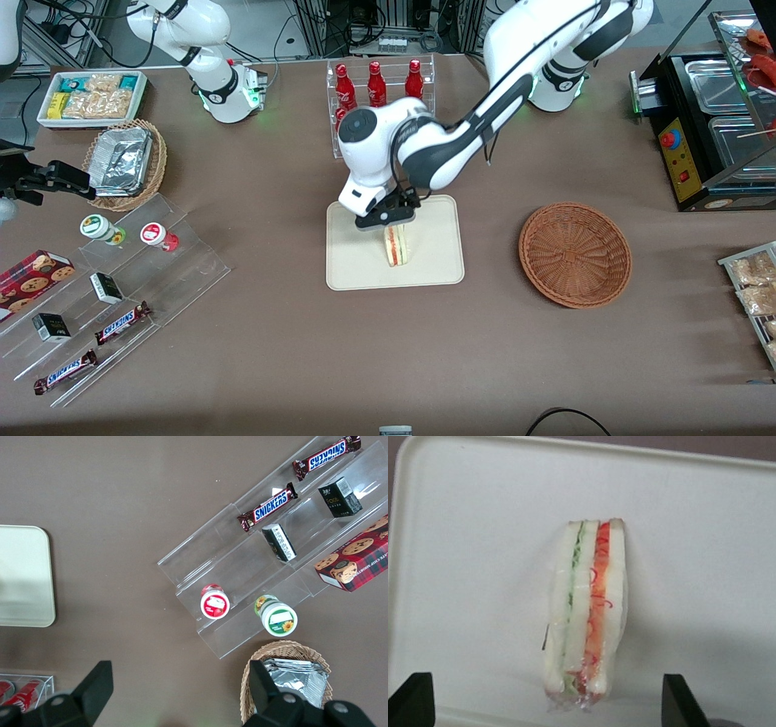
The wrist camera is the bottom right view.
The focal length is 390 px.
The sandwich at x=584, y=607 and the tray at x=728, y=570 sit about 133 millimetres from each other.
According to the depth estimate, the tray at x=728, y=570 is 320 millimetres from the camera.
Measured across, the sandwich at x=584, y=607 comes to 54 millimetres.
